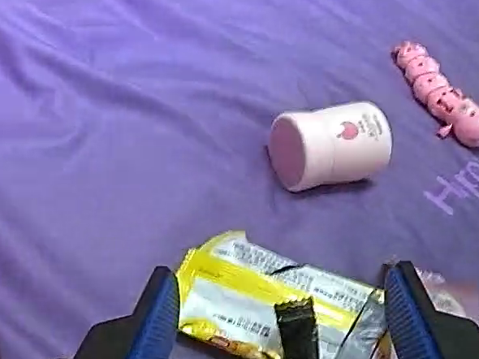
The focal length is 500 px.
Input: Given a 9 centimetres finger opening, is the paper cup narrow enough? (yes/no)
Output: yes
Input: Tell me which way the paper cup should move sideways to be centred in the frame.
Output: left
